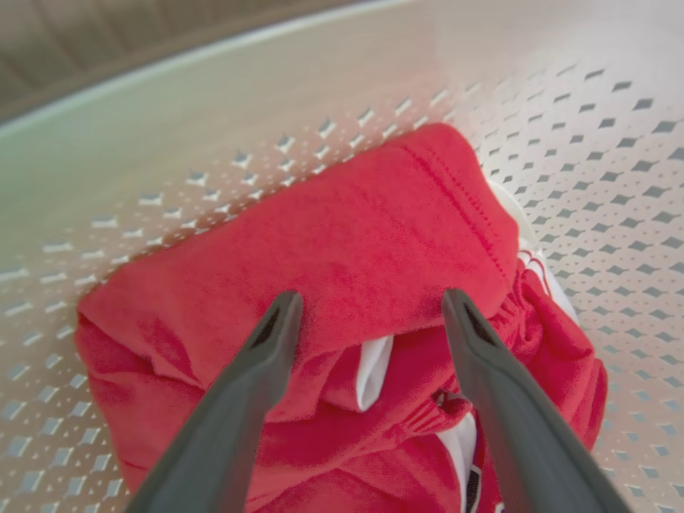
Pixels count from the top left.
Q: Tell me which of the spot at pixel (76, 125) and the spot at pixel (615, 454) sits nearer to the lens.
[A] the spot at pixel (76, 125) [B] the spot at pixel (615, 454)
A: A
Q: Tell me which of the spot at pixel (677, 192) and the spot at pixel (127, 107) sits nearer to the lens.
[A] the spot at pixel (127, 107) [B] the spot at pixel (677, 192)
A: A
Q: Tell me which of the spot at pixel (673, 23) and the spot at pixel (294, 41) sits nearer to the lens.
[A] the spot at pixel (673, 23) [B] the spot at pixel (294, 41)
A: B
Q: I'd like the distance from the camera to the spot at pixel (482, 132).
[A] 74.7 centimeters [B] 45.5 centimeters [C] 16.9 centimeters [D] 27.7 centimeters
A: C
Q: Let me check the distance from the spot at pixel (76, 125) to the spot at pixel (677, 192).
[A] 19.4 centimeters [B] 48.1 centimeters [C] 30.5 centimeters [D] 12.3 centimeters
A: A
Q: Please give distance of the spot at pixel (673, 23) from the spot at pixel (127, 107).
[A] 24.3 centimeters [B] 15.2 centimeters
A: B
